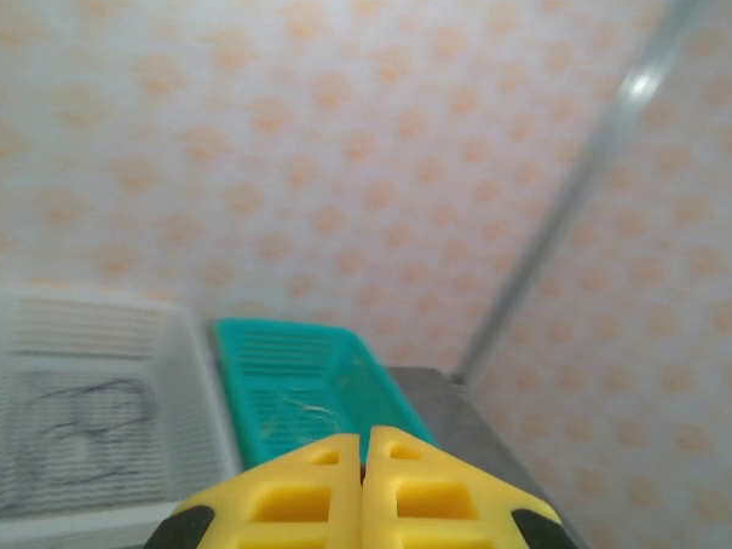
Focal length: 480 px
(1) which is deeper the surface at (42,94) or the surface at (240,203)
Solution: surface at (240,203)
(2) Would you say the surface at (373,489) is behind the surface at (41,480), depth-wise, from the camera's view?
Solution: no
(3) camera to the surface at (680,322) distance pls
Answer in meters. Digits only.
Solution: 0.784
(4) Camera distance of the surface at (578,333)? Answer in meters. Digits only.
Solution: 0.921
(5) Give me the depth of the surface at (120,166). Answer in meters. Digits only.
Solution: 0.575
